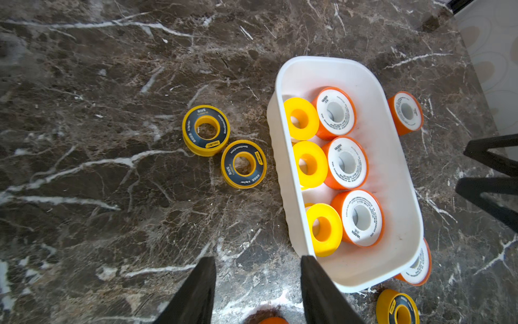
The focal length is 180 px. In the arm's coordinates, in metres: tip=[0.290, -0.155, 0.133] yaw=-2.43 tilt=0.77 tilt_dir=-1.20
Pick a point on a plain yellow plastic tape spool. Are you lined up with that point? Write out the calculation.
Plain yellow plastic tape spool: at (299, 109)
Going straight down, the gripper lands at: (223, 235)
Error right in the picture ≈ 0.092 m
Error up in the picture ≈ 0.150 m
Picture right, in the arm's axes = (cos(yaw), sin(yaw)) = (cos(-2.43), sin(-2.43)) = (-0.757, -0.653)
Picture up, in the arm's axes = (-sin(yaw), cos(yaw)) = (0.653, -0.757)
Move = error right × picture right + error up × picture up = 0.092 × (-0.757, -0.653) + 0.150 × (0.653, -0.757) = (0.028, -0.174) m
New position = tip + move = (0.290, -0.155) + (0.028, -0.174) = (0.318, -0.329) m
Length of the move = √(0.028² + (-0.174)²) = 0.176 m
Lined up (within 0.02 m)? 0.176 ≥ 0.02, so no
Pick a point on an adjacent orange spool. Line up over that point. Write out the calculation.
Adjacent orange spool: at (405, 107)
Going straight down, the gripper lands at: (223, 235)
Error right in the picture ≈ 0.320 m
Error up in the picture ≈ 0.195 m
Picture right, in the arm's axes = (cos(yaw), sin(yaw)) = (cos(-2.43), sin(-2.43)) = (-0.757, -0.653)
Picture up, in the arm's axes = (-sin(yaw), cos(yaw)) = (0.653, -0.757)
Move = error right × picture right + error up × picture up = 0.320 × (-0.757, -0.653) + 0.195 × (0.653, -0.757) = (-0.115, -0.357) m
New position = tip + move = (0.290, -0.155) + (-0.115, -0.357) = (0.175, -0.512) m
Length of the move = √((-0.115)² + (-0.357)²) = 0.375 m
Already lined up (within 0.02 m)? 0.375 ≥ 0.02, so no
